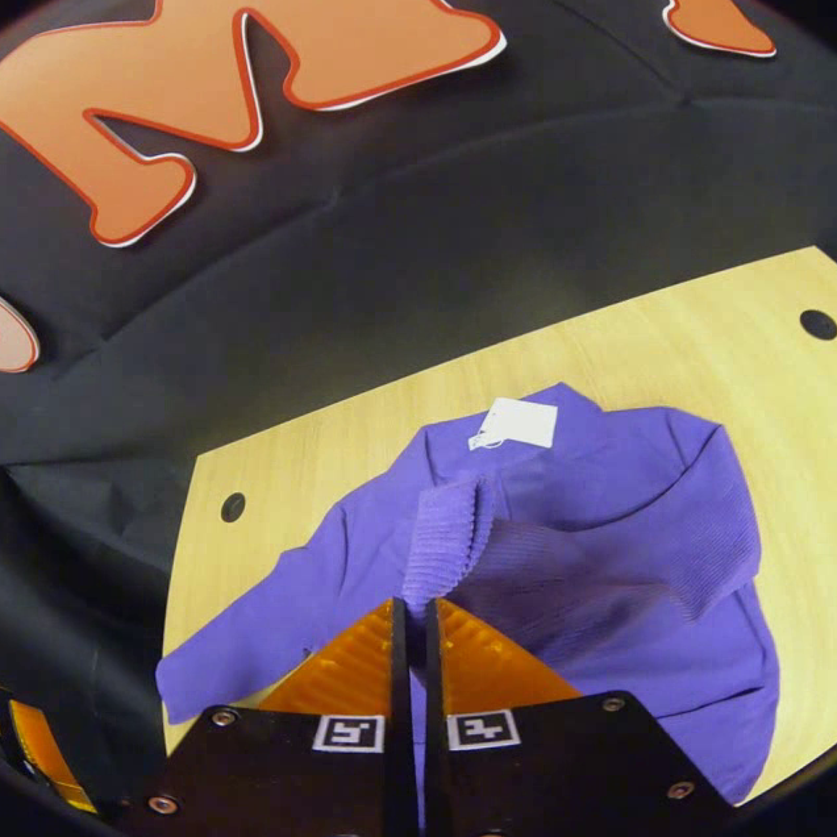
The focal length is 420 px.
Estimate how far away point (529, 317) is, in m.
0.473
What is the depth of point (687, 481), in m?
0.317
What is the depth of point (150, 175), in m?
0.221
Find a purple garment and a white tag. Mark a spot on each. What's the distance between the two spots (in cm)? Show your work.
Purple garment: pixel (633, 619), depth ~ 24.2 cm
White tag: pixel (516, 424), depth ~ 44.4 cm
Gap across the image ~ 16.4 cm
Depth gap = 44.4 - 24.2 = 20.2 cm
Total distance = sqrt(gap across the image**2 + depth gap**2) = sqrt(16.4**2 + 20.2**2) = 26.0 cm
